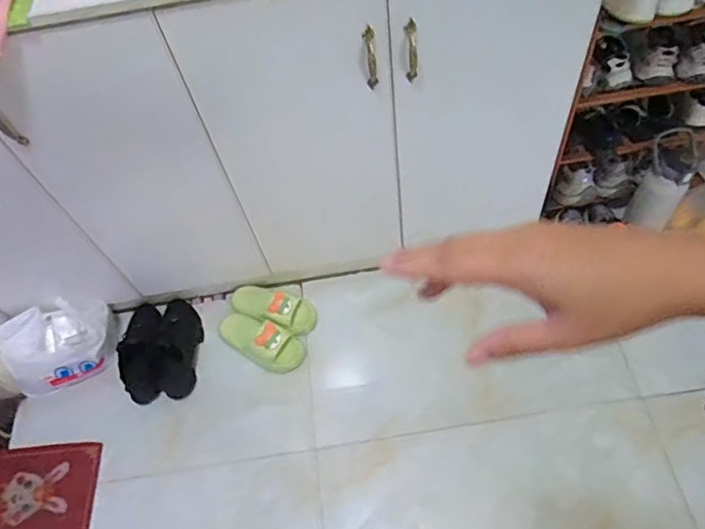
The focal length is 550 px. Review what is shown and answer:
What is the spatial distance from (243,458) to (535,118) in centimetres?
108.7

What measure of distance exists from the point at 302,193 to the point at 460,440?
0.732 metres

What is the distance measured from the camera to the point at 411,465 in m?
1.349

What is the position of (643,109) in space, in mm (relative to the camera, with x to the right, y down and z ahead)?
(791, -422, 1481)

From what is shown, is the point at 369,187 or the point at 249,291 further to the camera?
the point at 249,291

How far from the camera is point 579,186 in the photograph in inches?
63.36

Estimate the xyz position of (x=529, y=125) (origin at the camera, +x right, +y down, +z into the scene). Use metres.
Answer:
(0.414, -0.324, 1.274)

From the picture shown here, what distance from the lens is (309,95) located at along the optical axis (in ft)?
3.435

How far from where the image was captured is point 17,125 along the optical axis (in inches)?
39.61

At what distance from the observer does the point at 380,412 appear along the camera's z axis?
4.624 feet

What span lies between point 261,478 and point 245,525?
10.8cm

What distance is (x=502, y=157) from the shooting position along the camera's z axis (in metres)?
1.360

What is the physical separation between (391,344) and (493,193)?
1.602ft

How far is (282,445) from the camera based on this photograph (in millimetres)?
1396

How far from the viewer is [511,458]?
1357 mm

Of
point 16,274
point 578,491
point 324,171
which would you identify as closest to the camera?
point 324,171

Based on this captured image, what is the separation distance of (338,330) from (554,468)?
25.56 inches

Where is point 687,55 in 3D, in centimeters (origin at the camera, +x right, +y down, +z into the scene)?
(74.6, -46.6, 121.5)

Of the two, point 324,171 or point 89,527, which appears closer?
point 324,171

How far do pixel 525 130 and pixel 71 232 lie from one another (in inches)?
46.68

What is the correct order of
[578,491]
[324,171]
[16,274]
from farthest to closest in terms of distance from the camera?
[16,274] → [578,491] → [324,171]

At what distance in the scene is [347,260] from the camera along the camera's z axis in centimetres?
138.5

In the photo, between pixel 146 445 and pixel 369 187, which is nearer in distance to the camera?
pixel 369 187
